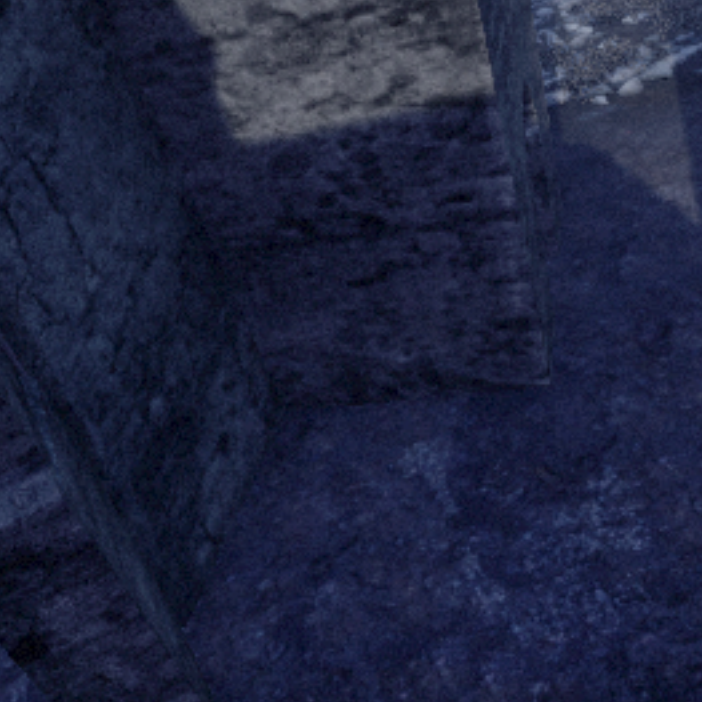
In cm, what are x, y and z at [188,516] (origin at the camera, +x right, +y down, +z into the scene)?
(-118, 124, 631)

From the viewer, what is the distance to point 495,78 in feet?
19.5

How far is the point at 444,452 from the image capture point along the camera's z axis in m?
6.88

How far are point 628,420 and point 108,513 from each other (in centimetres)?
393

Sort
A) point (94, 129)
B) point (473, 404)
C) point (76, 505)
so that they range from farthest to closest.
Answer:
point (473, 404)
point (94, 129)
point (76, 505)

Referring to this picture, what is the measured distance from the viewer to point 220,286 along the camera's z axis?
717cm

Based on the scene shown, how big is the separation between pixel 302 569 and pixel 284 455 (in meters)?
1.44

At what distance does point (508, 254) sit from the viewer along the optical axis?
6.57m

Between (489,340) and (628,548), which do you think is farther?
(489,340)

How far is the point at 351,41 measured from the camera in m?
5.92

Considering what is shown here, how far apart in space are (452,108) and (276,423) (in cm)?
326

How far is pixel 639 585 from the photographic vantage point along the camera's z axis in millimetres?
5233

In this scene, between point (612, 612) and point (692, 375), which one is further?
point (692, 375)

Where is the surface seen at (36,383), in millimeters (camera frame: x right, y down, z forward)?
(-1755, 203, 4931)

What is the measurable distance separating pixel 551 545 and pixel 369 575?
4.27ft

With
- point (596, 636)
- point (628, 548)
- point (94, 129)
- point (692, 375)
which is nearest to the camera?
point (596, 636)

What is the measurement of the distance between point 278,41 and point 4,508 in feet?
12.2

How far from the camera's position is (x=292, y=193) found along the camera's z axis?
6.69 meters

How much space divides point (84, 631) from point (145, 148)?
359cm

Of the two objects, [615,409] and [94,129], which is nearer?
[94,129]

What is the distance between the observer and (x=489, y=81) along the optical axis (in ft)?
19.2

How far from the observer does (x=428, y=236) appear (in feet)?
21.8

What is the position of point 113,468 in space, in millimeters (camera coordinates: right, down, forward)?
(-1515, 780, 5579)
